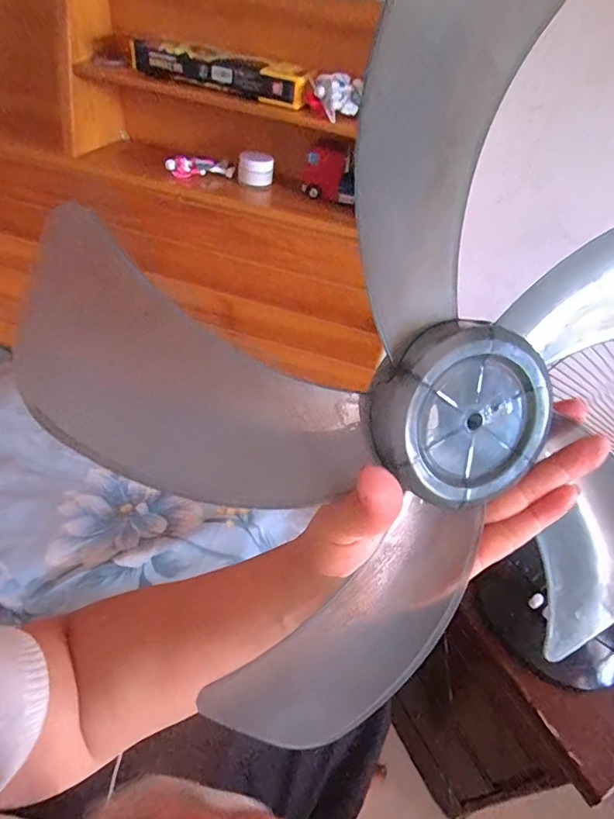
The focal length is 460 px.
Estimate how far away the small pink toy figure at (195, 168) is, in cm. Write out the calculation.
Edge pixels: (165, 167), (235, 167)
Physical span ≈ 11.0 cm
Span in pixels = 235 - 165 = 70 px
Distance from the camera = focal length · physical span / span in pixels = 460 · 11.0 / 70 = 72.3 cm
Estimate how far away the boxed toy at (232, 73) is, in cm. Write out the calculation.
Edge pixels: (130, 53), (306, 90)
Physical span ≈ 25.8 cm
Span in pixels = √((306 - 130)² + (90 - 53)²) = 180 px
Distance from the camera = focal length · physical span / span in pixels = 460 · 25.8 / 180 = 65.9 cm
